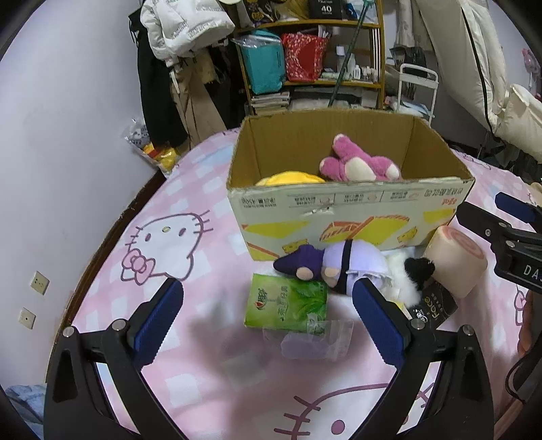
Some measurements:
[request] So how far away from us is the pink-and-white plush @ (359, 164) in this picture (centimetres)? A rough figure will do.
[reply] 23 cm.
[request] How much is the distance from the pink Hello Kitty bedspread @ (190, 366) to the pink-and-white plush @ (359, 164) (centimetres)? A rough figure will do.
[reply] Roughly 30 cm.
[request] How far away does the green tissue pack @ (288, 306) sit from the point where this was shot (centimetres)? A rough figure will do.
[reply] Roughly 17 cm.
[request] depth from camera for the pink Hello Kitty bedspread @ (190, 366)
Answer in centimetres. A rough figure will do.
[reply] Maybe 16 cm.
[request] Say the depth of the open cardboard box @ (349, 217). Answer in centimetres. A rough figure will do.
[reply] Approximately 17 cm.
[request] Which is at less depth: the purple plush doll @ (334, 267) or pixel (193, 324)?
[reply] Closer: the purple plush doll @ (334, 267)
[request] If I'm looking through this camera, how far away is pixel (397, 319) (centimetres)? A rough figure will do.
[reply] It's 7 cm away.
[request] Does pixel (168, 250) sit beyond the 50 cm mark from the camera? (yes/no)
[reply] no
